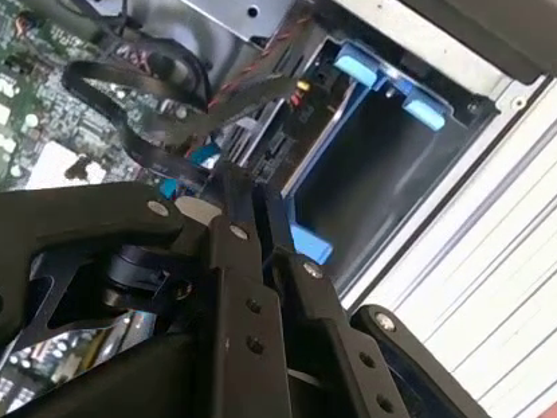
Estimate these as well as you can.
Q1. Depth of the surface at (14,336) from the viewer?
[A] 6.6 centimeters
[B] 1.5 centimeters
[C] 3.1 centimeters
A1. A

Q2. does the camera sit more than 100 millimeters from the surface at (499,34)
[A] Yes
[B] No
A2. A

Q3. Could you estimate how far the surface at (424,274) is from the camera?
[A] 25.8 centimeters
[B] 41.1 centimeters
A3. B

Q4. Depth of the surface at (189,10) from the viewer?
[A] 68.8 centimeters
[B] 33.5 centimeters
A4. B

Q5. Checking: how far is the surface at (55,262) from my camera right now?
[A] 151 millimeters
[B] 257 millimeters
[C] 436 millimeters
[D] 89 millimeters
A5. D

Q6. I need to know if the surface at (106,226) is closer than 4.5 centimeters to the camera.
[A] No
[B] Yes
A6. A

